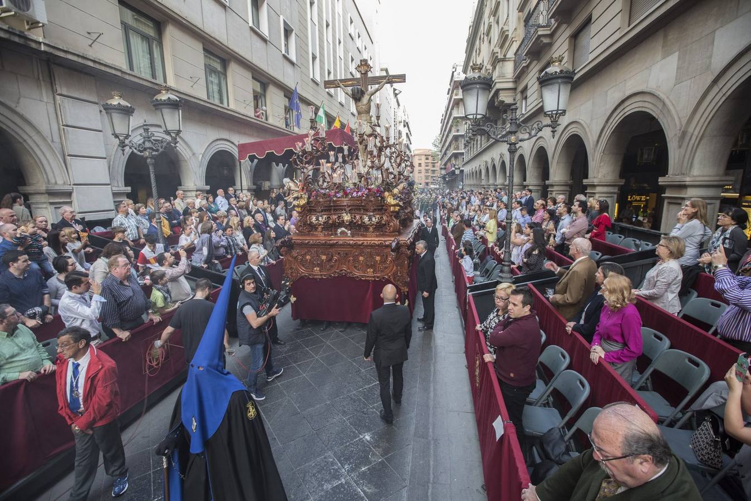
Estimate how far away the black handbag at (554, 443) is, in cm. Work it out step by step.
Edge pixels: (550, 428), (560, 464)
True size: about 30.0 cm
Size in pixels = sqrt((560 - 550)^2 + (464 - 428)^2) = 37 px
Focal length: about 320 px
Depth = focal length * true size / size in pixels = 320 * 30.0 / 37 = 259.5 cm
